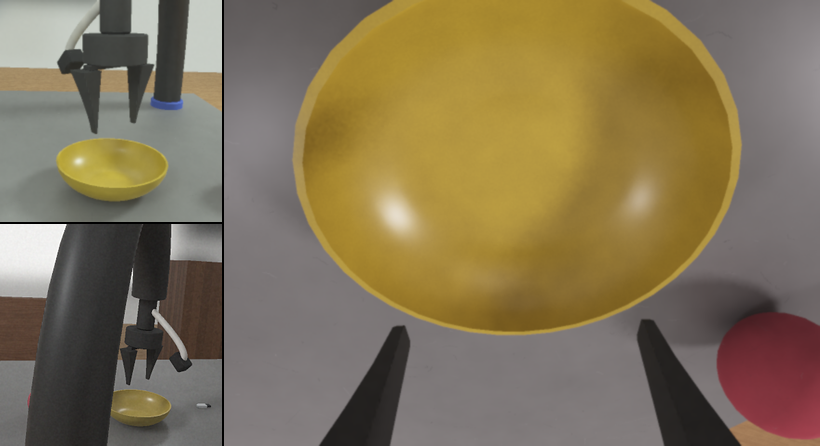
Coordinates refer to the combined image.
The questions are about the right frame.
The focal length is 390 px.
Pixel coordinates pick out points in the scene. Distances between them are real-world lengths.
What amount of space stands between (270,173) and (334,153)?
0.059m

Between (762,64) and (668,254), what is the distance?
87 mm

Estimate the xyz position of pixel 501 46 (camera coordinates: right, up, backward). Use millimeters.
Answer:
(-8, 64, -141)

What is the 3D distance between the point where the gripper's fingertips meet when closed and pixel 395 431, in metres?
0.329

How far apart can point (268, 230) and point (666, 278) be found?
0.653ft

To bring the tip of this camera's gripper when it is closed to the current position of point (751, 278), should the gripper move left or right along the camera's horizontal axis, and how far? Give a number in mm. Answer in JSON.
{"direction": "right", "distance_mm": 142}

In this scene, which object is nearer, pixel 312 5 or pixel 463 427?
pixel 312 5

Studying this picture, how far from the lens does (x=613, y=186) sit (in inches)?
7.33

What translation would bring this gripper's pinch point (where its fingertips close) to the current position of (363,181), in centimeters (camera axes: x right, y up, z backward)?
(-6.7, 4.8, -5.0)

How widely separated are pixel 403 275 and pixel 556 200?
0.083m

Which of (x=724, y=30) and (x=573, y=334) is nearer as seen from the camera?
(x=724, y=30)

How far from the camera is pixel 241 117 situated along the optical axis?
0.163 m

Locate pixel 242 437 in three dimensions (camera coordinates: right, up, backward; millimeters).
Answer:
(-260, -200, -365)

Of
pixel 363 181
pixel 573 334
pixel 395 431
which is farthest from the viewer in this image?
pixel 395 431

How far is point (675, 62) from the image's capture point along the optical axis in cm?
12.8

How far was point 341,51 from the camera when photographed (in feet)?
0.353

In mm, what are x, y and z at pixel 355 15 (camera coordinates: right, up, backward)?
(-60, 74, -140)

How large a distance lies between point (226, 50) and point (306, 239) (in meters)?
0.096

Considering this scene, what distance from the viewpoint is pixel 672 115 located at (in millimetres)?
150

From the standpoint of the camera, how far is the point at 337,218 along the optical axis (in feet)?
0.520

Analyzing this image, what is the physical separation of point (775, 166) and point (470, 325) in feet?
0.552

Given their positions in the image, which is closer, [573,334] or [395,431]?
[573,334]

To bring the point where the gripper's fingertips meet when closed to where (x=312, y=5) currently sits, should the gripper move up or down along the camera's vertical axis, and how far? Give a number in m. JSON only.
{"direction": "up", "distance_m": 0.108}

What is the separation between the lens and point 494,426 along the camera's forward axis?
372mm

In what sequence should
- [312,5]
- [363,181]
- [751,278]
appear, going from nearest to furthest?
[312,5] → [363,181] → [751,278]

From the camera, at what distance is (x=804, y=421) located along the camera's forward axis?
21.6 cm

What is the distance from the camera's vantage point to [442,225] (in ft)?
0.640
